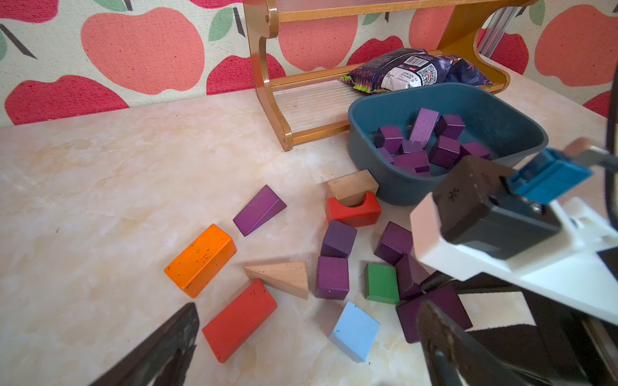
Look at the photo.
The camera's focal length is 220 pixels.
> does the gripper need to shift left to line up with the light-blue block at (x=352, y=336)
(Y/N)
N
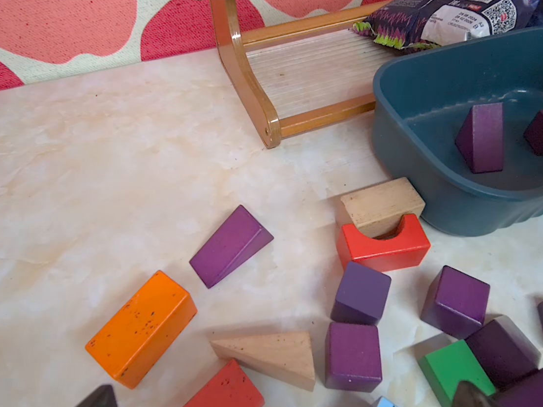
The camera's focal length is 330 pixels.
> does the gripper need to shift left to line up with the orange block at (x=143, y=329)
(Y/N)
Y
